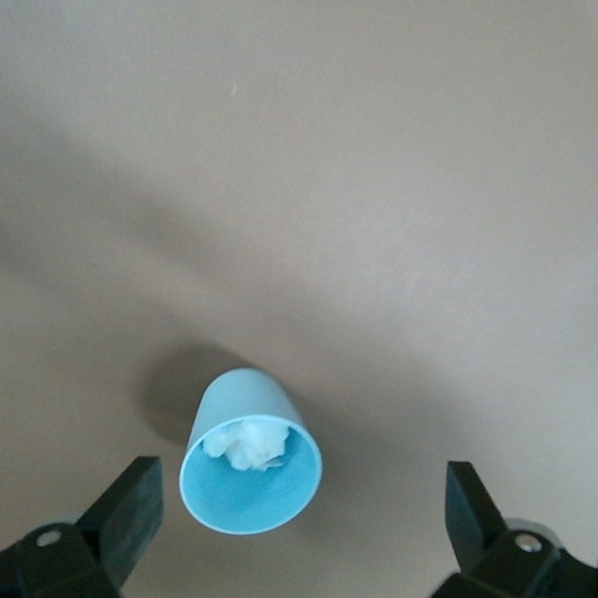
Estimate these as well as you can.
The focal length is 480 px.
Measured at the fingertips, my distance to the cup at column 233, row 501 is 135mm.
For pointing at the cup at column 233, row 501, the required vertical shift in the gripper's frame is down.
